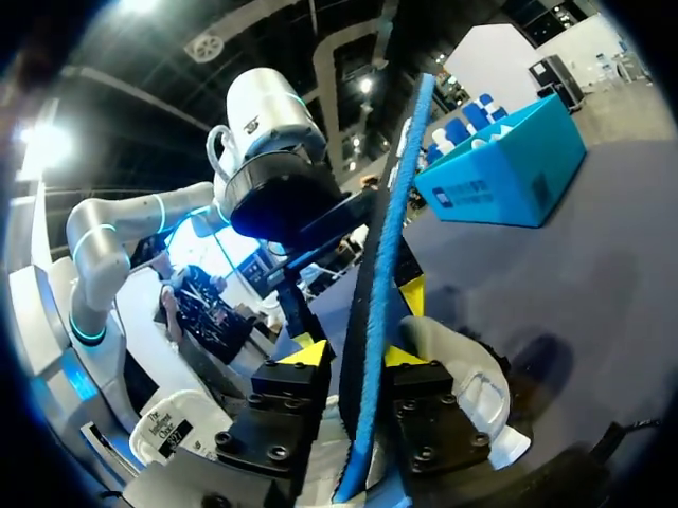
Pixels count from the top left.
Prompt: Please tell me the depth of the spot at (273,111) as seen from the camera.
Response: 178 mm

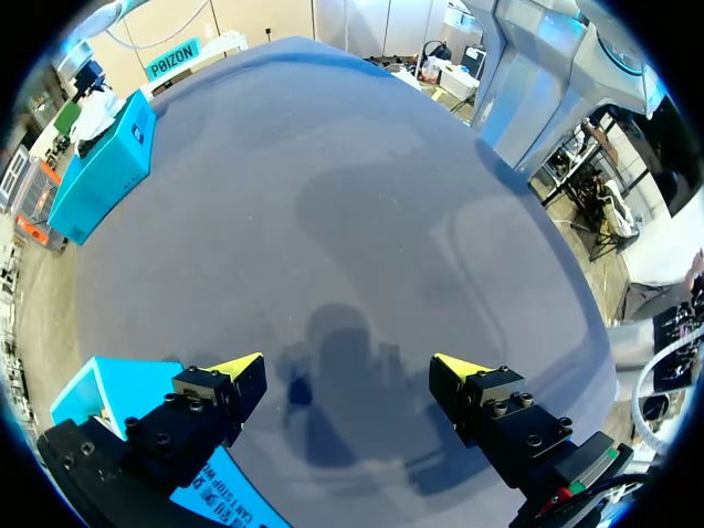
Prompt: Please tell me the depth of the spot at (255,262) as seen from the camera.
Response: 275 mm

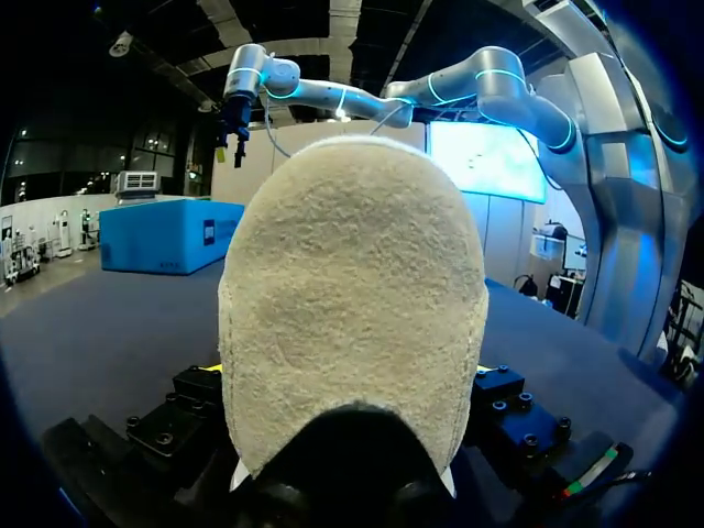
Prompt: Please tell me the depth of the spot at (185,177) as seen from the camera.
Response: 4403 mm

